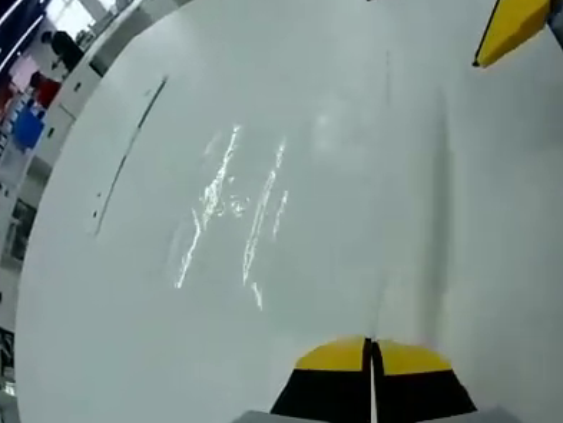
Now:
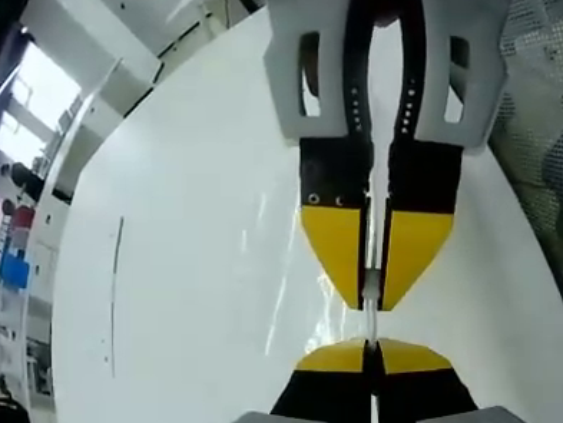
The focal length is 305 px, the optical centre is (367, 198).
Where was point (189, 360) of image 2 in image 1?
[193, 225]
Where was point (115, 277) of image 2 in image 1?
[135, 132]
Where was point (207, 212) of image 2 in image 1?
[271, 80]
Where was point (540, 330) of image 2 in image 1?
out of view
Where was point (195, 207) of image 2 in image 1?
[258, 74]
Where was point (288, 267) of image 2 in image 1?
[356, 146]
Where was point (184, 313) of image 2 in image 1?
[206, 173]
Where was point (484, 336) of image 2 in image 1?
[555, 273]
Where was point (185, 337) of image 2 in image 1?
[197, 199]
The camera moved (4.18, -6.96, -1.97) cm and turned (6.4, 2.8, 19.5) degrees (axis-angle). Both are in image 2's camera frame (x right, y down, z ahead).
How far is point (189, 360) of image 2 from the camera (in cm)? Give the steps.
Match in image 1: (193, 225)
Lens distortion: too large to triangulate
Depth by eye ≈ 25.8 cm
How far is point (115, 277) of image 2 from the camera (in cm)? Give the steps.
Match in image 1: (135, 132)
Lens distortion: too large to triangulate
Depth by eye ≈ 38.4 cm
